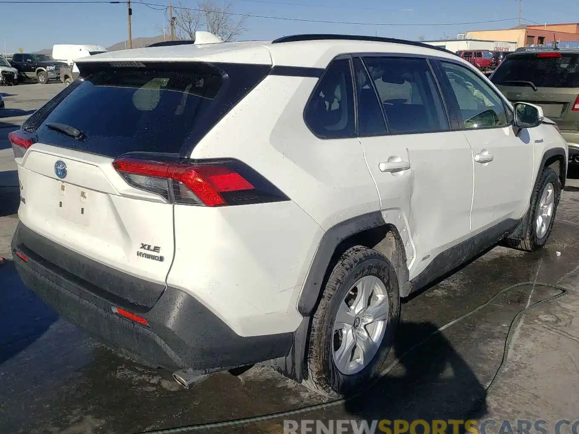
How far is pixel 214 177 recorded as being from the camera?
2.20m

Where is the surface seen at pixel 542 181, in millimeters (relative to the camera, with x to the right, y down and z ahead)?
(2277, -317, 5011)

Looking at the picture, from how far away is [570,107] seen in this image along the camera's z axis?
24.4 feet

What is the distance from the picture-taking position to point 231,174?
2.25 meters

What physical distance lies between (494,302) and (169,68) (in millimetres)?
3028

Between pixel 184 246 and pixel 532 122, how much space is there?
3.32 meters

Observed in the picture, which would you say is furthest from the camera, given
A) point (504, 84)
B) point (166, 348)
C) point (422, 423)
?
point (504, 84)

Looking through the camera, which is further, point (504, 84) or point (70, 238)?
point (504, 84)

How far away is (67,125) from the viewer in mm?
2752

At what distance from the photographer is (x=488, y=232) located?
4159mm

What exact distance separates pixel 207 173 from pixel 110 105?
86 centimetres

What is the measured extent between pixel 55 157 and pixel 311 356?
1552 millimetres

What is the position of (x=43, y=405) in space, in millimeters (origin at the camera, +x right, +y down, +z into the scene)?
(-1264, 970, 2904)

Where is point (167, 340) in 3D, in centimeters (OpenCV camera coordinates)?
(-49, 50, 228)

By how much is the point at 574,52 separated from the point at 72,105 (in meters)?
7.12

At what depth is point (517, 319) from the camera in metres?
3.95

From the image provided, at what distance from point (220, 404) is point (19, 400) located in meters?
1.04

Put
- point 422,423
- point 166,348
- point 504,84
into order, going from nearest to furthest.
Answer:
point 166,348 < point 422,423 < point 504,84

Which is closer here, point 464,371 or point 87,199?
point 87,199

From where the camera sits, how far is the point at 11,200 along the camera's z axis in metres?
6.94

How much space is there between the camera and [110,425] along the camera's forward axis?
9.07ft

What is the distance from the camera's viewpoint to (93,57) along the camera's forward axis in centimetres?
302

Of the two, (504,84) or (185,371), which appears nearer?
(185,371)
